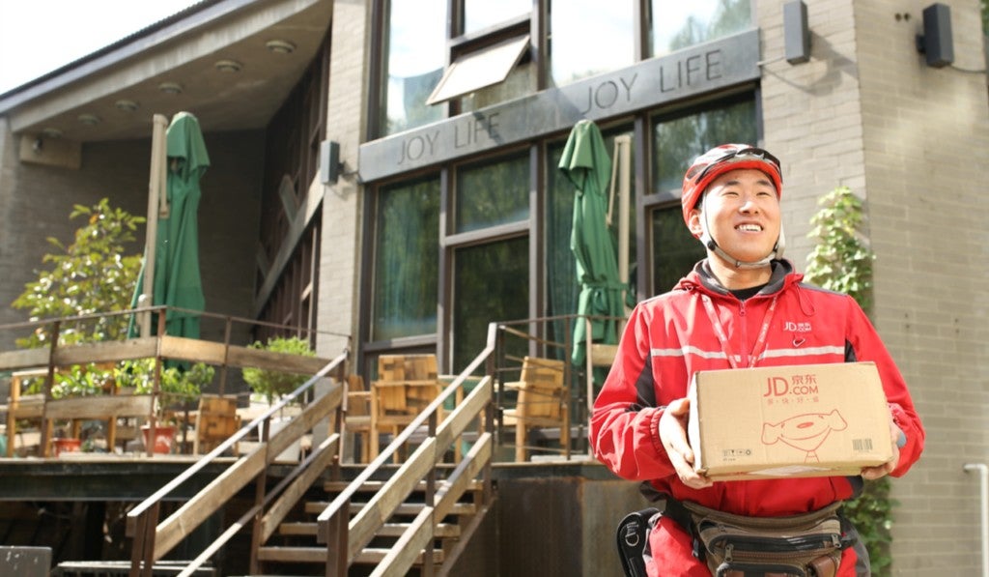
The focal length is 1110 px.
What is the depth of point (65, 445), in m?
9.35
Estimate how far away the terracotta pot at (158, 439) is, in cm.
938.3
